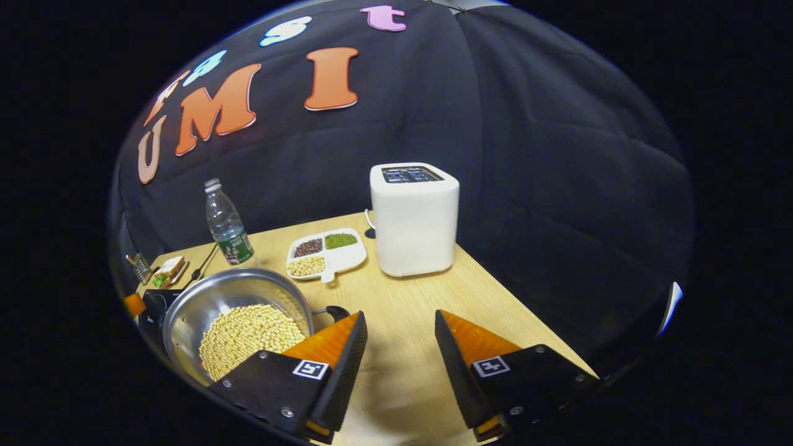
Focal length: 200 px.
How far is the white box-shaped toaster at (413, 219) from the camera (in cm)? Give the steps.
Real size ≈ 11.6 cm
Edges: (374, 222), (458, 216)
Apparent size = sqrt((458 - 374)^2 + (222 - 216)^2) = 84 px
Depth = focal length * real size / apparent size = 200 * 11.6 / 84 = 27.6 cm
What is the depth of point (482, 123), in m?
0.612
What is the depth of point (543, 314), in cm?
52.1
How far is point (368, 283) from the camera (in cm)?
30.3
